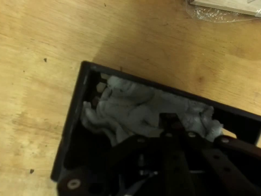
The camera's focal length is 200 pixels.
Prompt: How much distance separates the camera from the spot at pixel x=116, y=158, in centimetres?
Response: 10.2 centimetres.

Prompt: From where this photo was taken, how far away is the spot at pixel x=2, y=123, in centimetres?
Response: 24.2 centimetres.

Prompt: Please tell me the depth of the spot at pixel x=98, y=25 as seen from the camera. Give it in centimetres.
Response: 23.8 centimetres.

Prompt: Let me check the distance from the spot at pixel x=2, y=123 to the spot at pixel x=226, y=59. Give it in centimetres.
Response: 29.9 centimetres.

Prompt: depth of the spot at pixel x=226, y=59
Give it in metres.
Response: 0.271 metres.

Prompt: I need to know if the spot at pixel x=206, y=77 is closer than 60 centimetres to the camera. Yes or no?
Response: Yes.

